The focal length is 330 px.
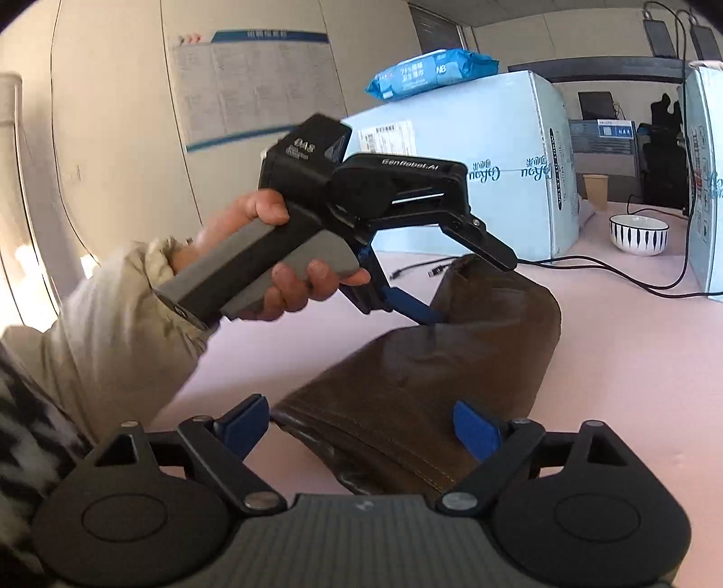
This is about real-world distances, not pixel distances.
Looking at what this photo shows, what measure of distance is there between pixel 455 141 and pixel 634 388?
40.8 cm

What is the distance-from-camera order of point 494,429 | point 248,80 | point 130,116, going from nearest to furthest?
point 494,429 < point 130,116 < point 248,80

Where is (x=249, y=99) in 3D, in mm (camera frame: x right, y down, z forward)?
(-648, -1271, 1580)

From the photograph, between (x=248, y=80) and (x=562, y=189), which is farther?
(x=248, y=80)

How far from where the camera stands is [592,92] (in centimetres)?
222.8

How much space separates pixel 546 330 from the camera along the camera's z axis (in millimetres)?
219

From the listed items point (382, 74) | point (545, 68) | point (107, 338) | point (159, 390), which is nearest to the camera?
point (107, 338)

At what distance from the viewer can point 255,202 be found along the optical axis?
0.680 feet

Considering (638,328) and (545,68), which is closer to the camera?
(638,328)

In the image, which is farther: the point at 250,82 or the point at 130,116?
the point at 250,82

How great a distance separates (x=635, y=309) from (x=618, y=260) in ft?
0.531

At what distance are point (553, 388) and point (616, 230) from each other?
0.366 m

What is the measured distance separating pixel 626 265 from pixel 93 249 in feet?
6.295

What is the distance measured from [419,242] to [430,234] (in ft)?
0.101

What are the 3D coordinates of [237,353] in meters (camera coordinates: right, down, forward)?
(-0.149, 0.041, 0.388)

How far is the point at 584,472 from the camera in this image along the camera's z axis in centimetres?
5.6

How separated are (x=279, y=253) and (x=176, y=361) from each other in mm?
116

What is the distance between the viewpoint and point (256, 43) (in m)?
1.474

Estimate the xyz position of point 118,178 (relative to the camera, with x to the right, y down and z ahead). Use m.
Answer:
(-1.202, -0.694, 1.242)

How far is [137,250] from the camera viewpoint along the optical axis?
0.215 metres

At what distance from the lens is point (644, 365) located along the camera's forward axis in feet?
0.666

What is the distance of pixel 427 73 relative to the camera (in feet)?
1.237

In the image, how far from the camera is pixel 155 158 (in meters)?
1.344
